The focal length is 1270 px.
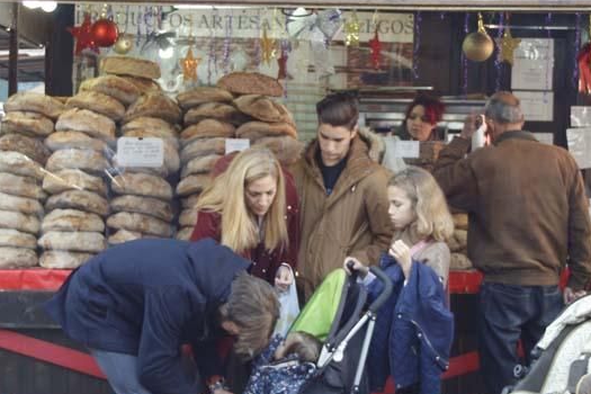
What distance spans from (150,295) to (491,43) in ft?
11.9

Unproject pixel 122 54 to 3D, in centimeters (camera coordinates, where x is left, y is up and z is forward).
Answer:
(115, 95, 847)

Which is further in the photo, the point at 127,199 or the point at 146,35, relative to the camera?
the point at 146,35

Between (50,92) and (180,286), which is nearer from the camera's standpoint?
(180,286)

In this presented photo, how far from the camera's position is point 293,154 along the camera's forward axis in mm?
7000

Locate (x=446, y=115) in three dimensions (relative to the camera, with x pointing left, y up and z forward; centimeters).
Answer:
(-98, 53, 823)

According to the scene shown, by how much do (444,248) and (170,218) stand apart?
5.64 feet

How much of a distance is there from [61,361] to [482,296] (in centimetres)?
216

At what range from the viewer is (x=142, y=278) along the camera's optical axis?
518 centimetres

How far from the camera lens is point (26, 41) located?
9.89 m

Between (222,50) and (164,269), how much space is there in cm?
367

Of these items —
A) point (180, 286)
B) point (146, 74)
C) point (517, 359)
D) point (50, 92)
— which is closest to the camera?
point (180, 286)

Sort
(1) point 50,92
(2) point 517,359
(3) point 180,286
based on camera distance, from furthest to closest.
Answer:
1. (1) point 50,92
2. (2) point 517,359
3. (3) point 180,286

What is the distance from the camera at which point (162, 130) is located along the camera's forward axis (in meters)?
6.97

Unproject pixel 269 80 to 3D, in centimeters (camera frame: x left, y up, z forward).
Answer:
(15, 67, 728)

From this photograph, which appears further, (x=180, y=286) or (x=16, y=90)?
(x=16, y=90)

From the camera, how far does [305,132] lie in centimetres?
858

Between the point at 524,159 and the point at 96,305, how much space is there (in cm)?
228

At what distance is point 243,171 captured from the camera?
574cm

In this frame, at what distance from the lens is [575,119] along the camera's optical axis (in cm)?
861

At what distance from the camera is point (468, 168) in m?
6.38

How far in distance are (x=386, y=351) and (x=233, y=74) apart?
7.05ft

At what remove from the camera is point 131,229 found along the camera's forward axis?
22.0ft
